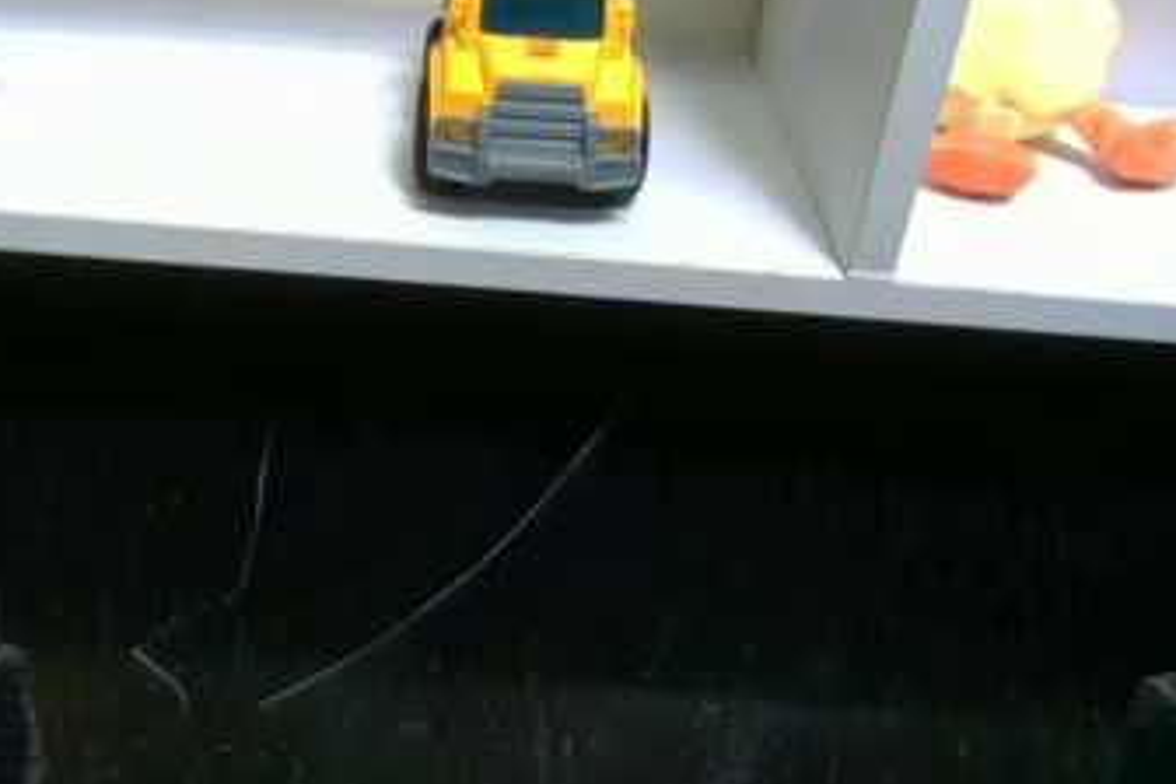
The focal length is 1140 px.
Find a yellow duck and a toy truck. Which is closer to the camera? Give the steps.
Yellow duck: pixel (1041, 40), depth ≈ 34.2 cm
Toy truck: pixel (533, 78), depth ≈ 28.1 cm
Compare the depths: 28.1 < 34.2
Closer: toy truck
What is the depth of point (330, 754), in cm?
27.1
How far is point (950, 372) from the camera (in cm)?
43.3
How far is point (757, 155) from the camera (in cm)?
35.2
